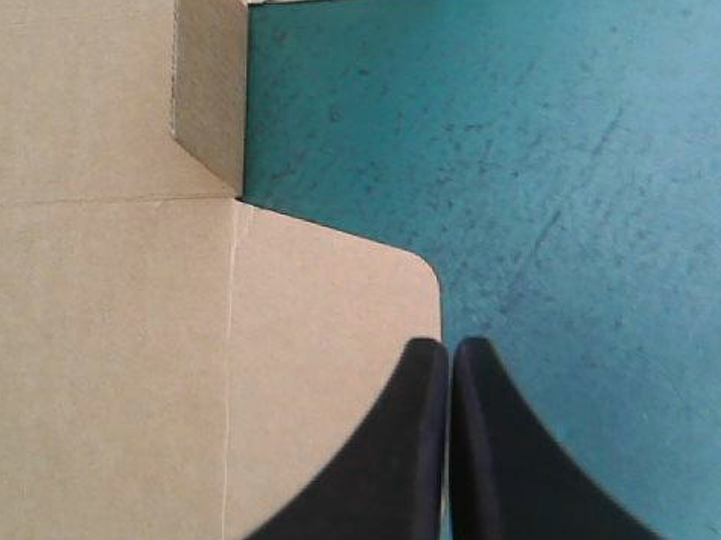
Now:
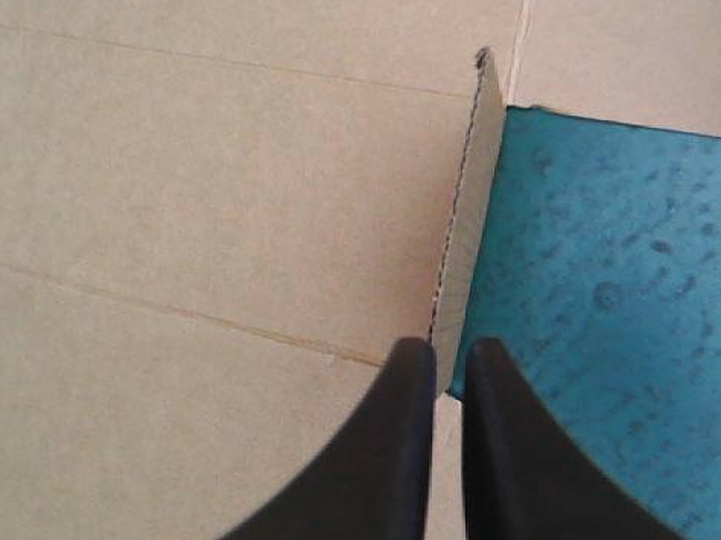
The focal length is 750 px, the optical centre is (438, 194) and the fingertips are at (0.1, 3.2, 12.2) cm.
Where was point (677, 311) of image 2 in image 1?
[380, 109]
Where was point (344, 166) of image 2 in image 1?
[144, 72]
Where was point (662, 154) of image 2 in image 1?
[353, 13]
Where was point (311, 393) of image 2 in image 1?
[148, 230]
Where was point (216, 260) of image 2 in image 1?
[63, 160]
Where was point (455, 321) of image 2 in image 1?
[230, 152]
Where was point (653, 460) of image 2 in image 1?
[382, 206]
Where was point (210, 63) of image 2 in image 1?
[34, 25]
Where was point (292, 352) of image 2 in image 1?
[130, 207]
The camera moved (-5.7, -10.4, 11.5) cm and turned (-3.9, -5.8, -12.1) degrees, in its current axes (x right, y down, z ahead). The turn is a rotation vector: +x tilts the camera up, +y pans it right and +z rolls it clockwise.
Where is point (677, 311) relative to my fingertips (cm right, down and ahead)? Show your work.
Match in image 1: (380, 109)
Lens distortion: small
Without the rotation = (380, 109) rotated by (3.9, 5.8, 12.1) degrees = (480, 55)
Parallax in y = 55 - 311 = -256 px
Pixels from centre = 55 - 194 = -139 px
Depth = (focal length * move down - pixels from centre * move ahead) / parallax = (750 * (-10.4) - (-139) * 11.5) / (-256) = (-7800 - (-1598.5)) / (-256) = -6201.5 / (-256) = 24.2 cm
Right of the camera = (x - centre x) * depth / focal length = (677 - 438) * 24.2 / 750 = 7.7 cm
Down from the camera = (y - centre y) * depth / focal length = (311 - 194) * 24.2 / 750 = 3.8 cm
Offset = (right, down, depth) - fingertips = (7.7, 3.8, 24.2) - (0.1, 3.2, 12.2) = (7.6, 0.6, 12.0) cm
Between the fingers? no
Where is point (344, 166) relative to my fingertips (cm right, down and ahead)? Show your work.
Match in image 1: (144, 72)
Lens distortion: small
Without the rotation = (144, 72) rotated by (3.9, 5.8, 12.1) degrees = (261, -26)
Parallax in y = -26 - 166 = -192 px
Pixels from centre = -26 - 194 = -220 px
Depth = (focal length * move down - pixels from centre * move ahead) / parallax = (750 * (-10.4) - (-220) * 11.5) / (-192) = (-7800 - (-2530)) / (-192) = -5270 / (-192) = 27.4 cm
Right of the camera = (x - centre x) * depth / focal length = (344 - 438) * 27.4 / 750 = -3.4 cm
Down from the camera = (y - centre y) * depth / focal length = (166 - 194) * 27.4 / 750 = -1.0 cm
Offset = (right, down, depth) - fingertips = (-3.4, -1.0, 27.4) - (0.1, 3.2, 12.2) = (-3.5, -4.2, 15.2) cm
Between the fingers? no
